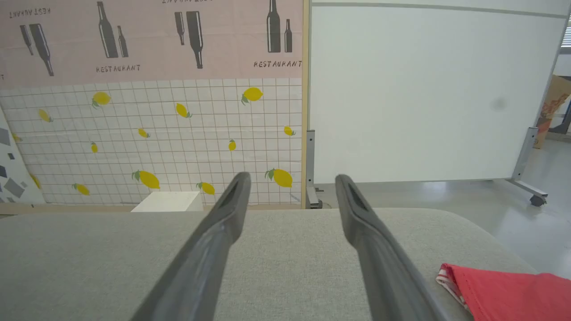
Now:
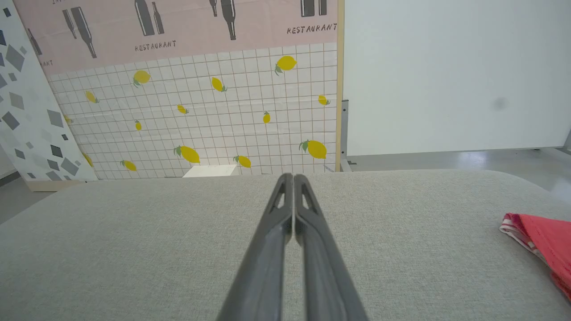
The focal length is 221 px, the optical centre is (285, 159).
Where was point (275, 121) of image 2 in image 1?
[241, 149]
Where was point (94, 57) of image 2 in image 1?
[51, 75]
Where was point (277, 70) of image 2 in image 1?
[244, 100]
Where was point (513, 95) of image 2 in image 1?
[464, 131]
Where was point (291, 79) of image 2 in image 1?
[257, 109]
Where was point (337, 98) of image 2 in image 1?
[302, 130]
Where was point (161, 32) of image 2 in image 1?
[125, 55]
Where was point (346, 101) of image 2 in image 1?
[312, 132]
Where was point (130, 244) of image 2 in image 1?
[51, 298]
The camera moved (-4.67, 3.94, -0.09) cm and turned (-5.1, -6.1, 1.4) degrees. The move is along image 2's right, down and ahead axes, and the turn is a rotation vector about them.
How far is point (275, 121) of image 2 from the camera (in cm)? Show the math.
In image 1: (241, 149)
Lens distortion: small
Without the rotation = (241, 149) rotated by (5.1, 6.1, -1.4) degrees = (264, 130)
Shift in x = 264 - 275 = -11 px
Pixels from centre = 264 - 285 = -21 px
Depth = (focal length * move right - pixels from centre * move ahead) / shift = (221 * (-4.67) - (-21) * (-0.09)) / (-11) = (-1032.07 - 1.89) / (-11) = -1033.96 / (-11) = 94.0 cm
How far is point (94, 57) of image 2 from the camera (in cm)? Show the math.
In image 1: (51, 75)
Lens distortion: too large to triangulate
Estimated depth ~ 87.4 cm
